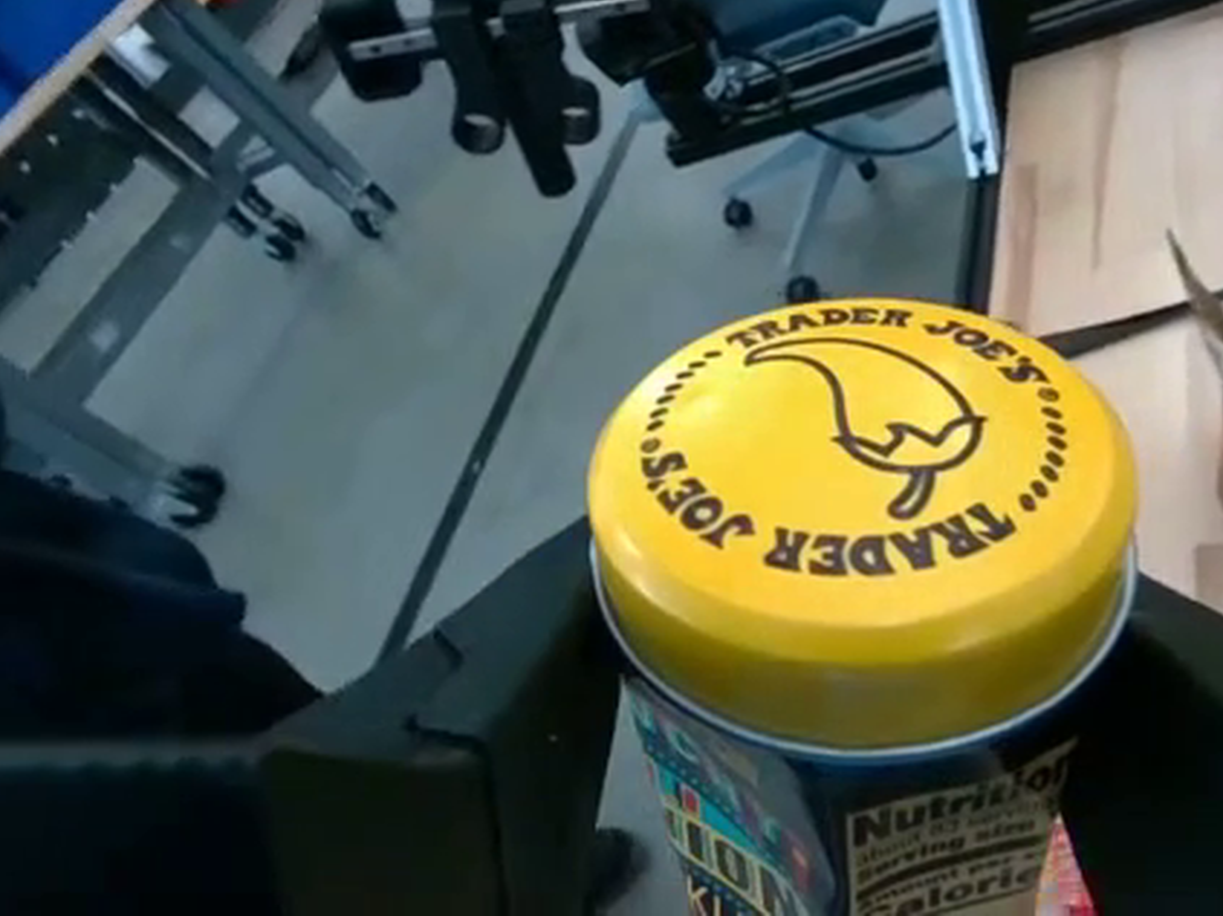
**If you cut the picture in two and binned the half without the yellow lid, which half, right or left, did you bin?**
left

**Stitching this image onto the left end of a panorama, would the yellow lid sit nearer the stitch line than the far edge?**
yes

